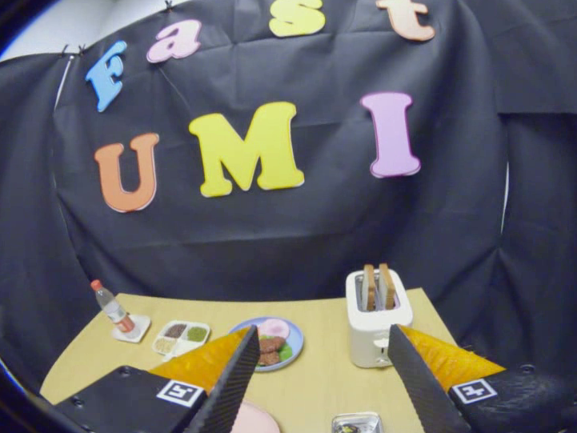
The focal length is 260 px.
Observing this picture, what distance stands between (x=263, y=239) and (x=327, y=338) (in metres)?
0.406

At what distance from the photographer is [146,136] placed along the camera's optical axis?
78.8 cm

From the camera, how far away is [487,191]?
63.3 cm

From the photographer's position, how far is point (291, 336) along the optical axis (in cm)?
58.0

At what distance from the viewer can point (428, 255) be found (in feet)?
2.497

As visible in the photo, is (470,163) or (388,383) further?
(470,163)

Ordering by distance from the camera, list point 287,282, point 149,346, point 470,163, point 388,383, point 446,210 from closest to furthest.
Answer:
1. point 388,383
2. point 149,346
3. point 470,163
4. point 446,210
5. point 287,282

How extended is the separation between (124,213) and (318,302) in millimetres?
802

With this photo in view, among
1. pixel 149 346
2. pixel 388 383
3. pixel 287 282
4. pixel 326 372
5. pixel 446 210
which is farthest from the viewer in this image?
pixel 287 282

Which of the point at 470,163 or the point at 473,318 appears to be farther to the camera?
the point at 473,318

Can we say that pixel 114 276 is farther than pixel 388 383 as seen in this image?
Yes

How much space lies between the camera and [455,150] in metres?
0.649

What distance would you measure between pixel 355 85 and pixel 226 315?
900 mm

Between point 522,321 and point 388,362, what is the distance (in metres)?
0.554

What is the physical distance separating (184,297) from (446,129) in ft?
3.794

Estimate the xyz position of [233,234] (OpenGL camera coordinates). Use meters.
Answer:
(-0.183, -0.065, -0.835)

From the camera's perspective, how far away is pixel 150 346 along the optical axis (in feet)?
1.867

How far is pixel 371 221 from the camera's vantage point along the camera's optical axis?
778mm

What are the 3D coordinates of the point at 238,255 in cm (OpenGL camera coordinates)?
(-16.9, -14.9, -84.9)

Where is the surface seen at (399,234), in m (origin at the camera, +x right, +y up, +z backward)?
(0.359, -0.069, -0.781)

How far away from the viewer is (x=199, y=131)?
2.546ft

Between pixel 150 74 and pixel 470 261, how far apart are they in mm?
1408

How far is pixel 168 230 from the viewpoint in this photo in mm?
854
